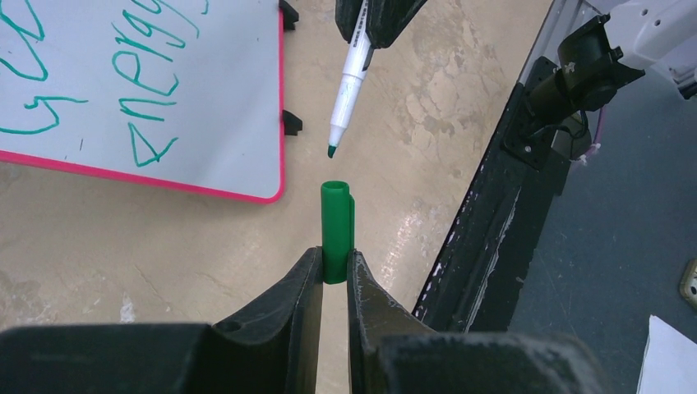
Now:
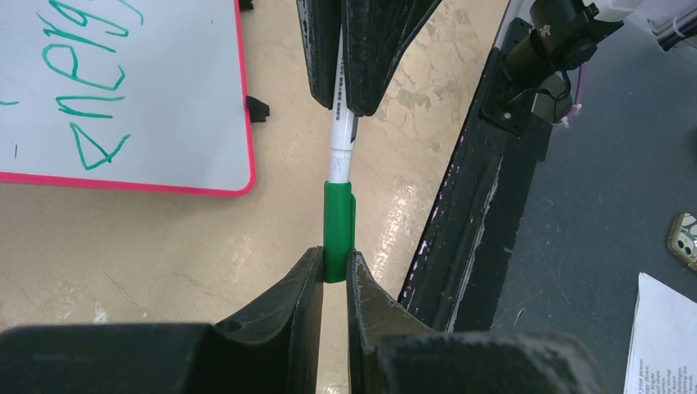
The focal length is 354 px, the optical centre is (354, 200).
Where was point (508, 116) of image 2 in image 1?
[528, 149]
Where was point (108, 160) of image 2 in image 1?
[156, 159]
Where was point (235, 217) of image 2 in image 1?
[261, 224]
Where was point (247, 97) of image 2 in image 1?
[284, 111]
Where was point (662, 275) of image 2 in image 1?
[674, 320]
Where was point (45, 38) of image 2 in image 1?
[116, 46]
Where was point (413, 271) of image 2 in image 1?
[426, 291]
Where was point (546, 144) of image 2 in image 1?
[563, 180]
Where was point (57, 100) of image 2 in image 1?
[120, 101]
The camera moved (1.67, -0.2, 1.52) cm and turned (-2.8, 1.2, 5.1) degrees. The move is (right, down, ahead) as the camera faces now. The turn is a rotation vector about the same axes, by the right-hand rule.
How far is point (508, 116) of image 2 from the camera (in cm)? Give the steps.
Same point in image 1: (528, 149)
Lens distortion: small
Without the rotation = (528, 149) rotated by (2.8, -1.2, -5.1) degrees = (514, 117)
Disparity in x = 514 - 508 = 6 px, too small to triangulate
Depth by eye ~ 48.4 cm
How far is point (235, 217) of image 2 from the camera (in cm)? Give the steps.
Same point in image 1: (261, 224)
Lens distortion: small
Without the rotation = (261, 224) rotated by (2.8, -1.2, -5.1) degrees = (255, 215)
Disparity in x = 255 - 235 = 20 px
Pixels from centre = 255 - 354 = -99 px
Depth = (focal length * move right - pixels from centre * move ahead) / disparity = (354 * 1.67 - (-99) * 1.52) / 20 = (591.18 - (-150.48)) / 20 = 741.66 / 20 = 37.1 cm
